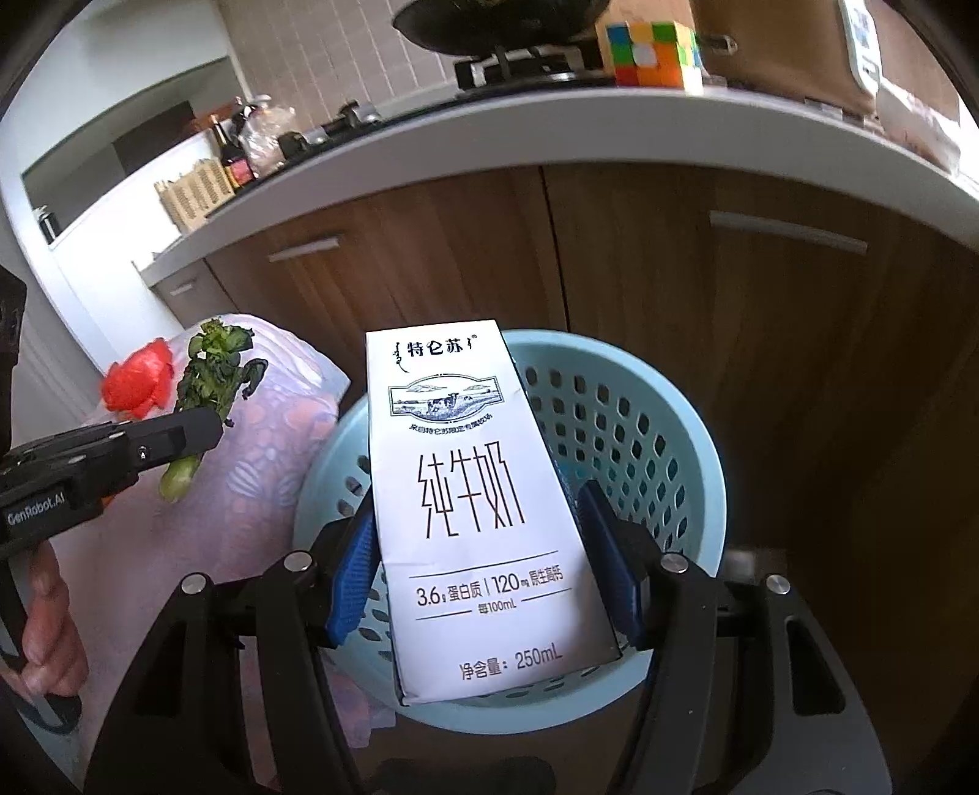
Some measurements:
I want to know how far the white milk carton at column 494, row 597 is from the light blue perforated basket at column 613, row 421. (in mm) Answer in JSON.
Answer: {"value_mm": 224}
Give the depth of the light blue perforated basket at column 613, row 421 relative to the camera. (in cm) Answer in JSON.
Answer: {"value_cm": 28.3}
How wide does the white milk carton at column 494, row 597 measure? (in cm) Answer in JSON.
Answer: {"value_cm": 5.2}
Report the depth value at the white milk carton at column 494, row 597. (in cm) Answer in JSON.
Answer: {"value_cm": 8.2}
